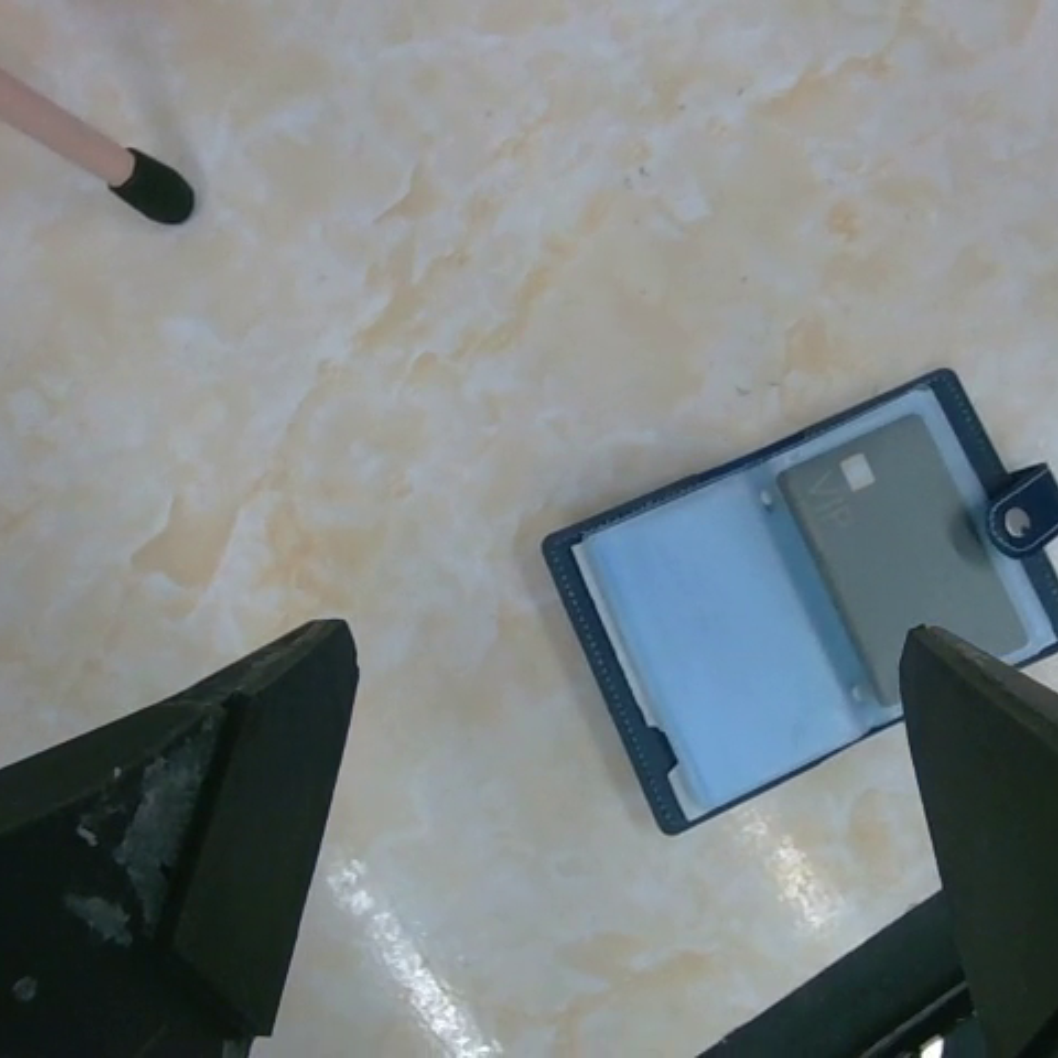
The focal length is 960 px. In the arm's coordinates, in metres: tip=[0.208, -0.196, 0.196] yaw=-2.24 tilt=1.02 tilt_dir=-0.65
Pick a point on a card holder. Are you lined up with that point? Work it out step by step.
Card holder: at (706, 664)
Going straight down, the gripper lands at: (639, 661)
Gap right in the picture ≈ 0.021 m
Gap up in the picture ≈ -0.001 m
Picture right, in the arm's axes = (cos(yaw), sin(yaw)) = (cos(-2.24), sin(-2.24)) = (-0.620, -0.784)
Picture up, in the arm's axes = (-sin(yaw), cos(yaw)) = (0.784, -0.620)
Move = gap right × picture right + gap up × picture up = 0.021 × (-0.620, -0.784) + (-0.001) × (0.784, -0.620) = (-0.014, -0.016) m
New position = tip + move = (0.208, -0.196) + (-0.014, -0.016) = (0.194, -0.212) m
Length of the move = √((-0.014)² + (-0.016)²) = 0.021 m
Lined up (within 0.02 m)? 0.021 ≥ 0.02, so no
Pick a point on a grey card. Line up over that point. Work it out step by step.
Grey card: at (891, 563)
Going straight down, the gripper lands at: (639, 661)
Gap right in the picture ≈ 0.084 m
Gap up in the picture ≈ 0.033 m
Picture right, in the arm's axes = (cos(yaw), sin(yaw)) = (cos(-2.24), sin(-2.24)) = (-0.620, -0.784)
Picture up, in the arm's axes = (-sin(yaw), cos(yaw)) = (0.784, -0.620)
Move = gap right × picture right + gap up × picture up = 0.084 × (-0.620, -0.784) + 0.033 × (0.784, -0.620) = (-0.026, -0.086) m
New position = tip + move = (0.208, -0.196) + (-0.026, -0.086) = (0.182, -0.282) m
Length of the move = √((-0.026)² + (-0.086)²) = 0.090 m
Lined up before moving (within 0.02 m)? 0.090 ≥ 0.02, so no
